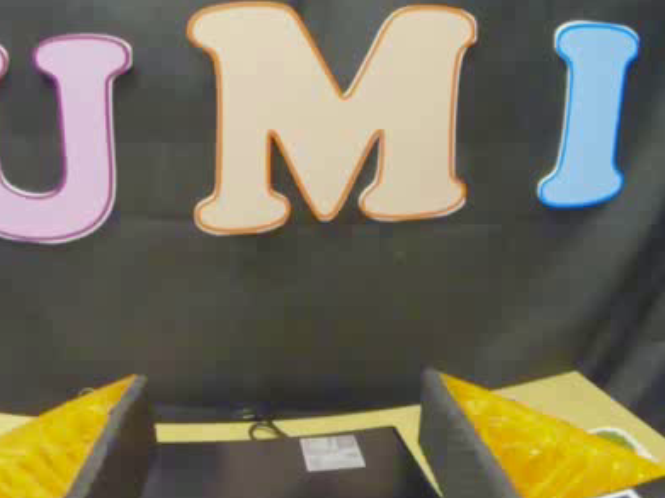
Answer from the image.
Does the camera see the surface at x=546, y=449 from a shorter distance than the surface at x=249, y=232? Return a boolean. true
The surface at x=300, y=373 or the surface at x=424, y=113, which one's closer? the surface at x=424, y=113
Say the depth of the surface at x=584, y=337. roughly 88.0 cm
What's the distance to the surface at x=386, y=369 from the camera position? roughly 81.6 cm
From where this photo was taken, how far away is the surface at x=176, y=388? roughly 76.7 cm
